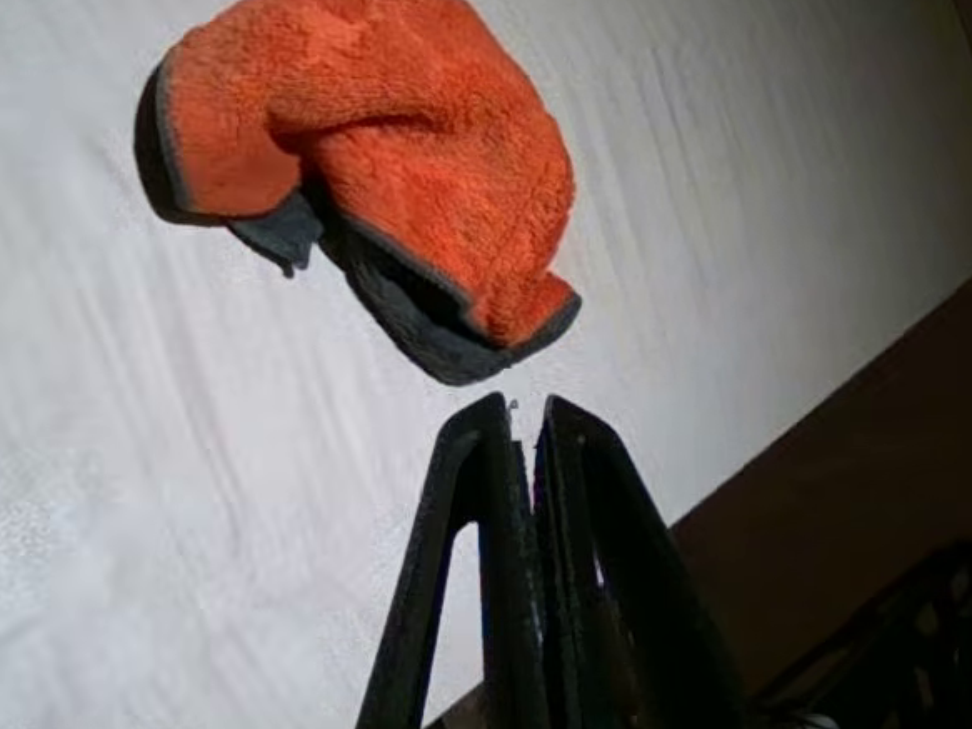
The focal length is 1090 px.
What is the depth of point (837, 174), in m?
0.63
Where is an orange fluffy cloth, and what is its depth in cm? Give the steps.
Position in the image: (345, 125)
Opposite edges: (189, 33), (554, 251)
Size in pixels = √((554 - 189)² + (251 - 33)²) = 425 px
True size ≈ 14.5 cm
Distance = focal length · true size / size in pixels = 1090 · 14.5 / 425 = 37.2 cm
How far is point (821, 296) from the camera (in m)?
0.60
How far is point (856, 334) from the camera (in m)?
0.62
